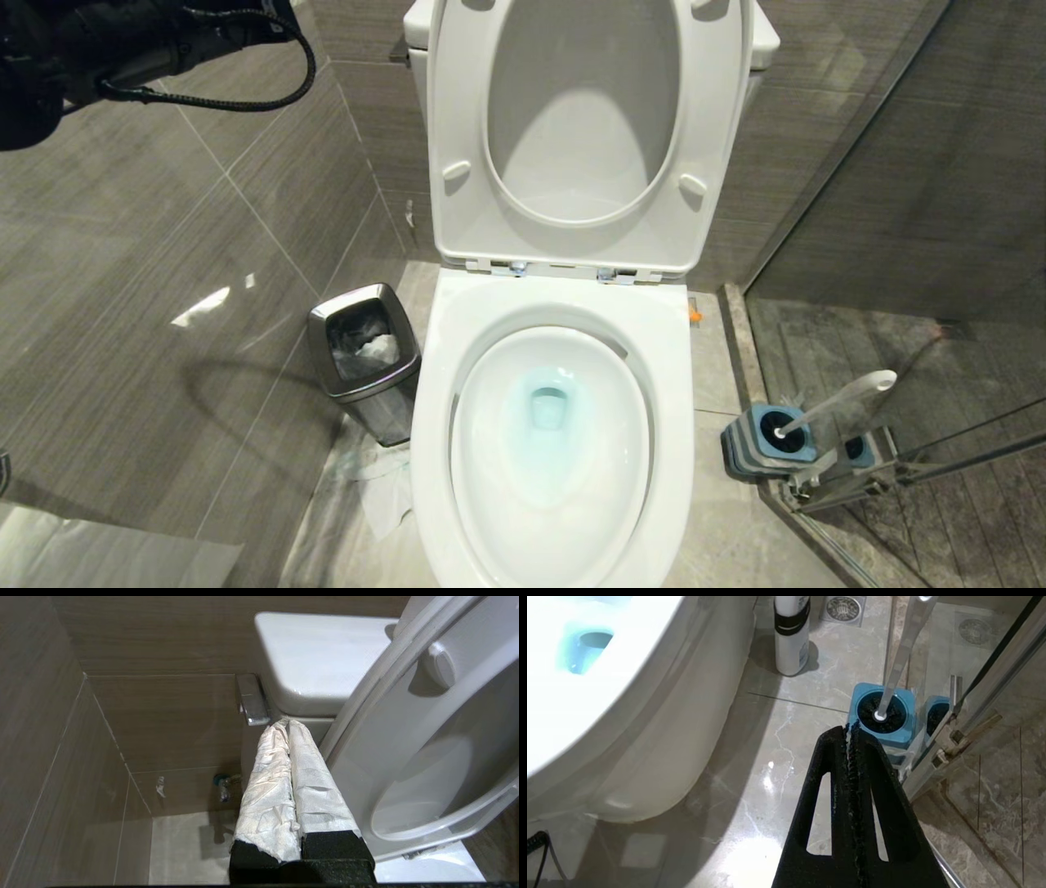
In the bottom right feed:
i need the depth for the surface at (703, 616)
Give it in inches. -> Its depth is about 19.4 in.
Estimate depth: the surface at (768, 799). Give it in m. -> About 0.737 m.
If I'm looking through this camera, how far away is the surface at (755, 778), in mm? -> It's about 754 mm away.
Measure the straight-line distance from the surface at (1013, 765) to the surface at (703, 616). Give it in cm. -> roughly 64.4 cm
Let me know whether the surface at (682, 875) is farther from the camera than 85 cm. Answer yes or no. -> No.
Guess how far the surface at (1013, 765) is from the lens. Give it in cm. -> Its depth is about 75.3 cm.
